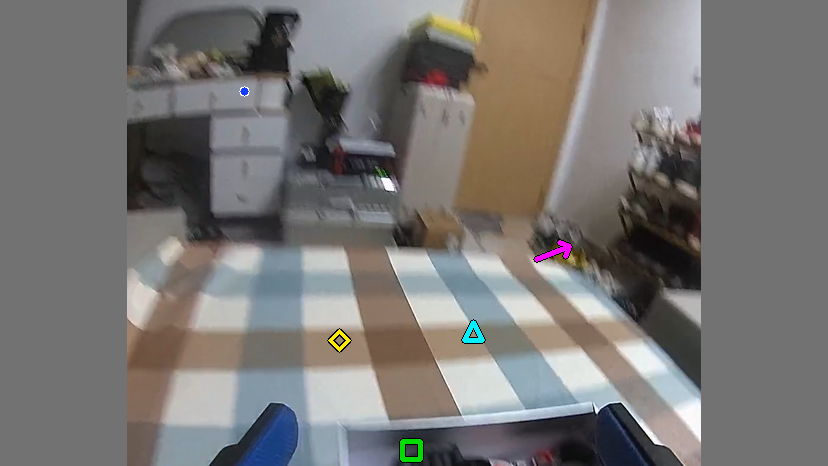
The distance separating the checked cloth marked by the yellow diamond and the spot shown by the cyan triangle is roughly 15.4 centimetres.
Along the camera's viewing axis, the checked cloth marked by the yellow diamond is 35.0 centimetres out.
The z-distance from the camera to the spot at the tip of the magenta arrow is 183.3 centimetres.
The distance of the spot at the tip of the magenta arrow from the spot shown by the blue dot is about 175.7 centimetres.
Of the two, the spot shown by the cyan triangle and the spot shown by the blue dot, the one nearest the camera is the spot shown by the cyan triangle.
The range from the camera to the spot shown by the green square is 19.6 centimetres.
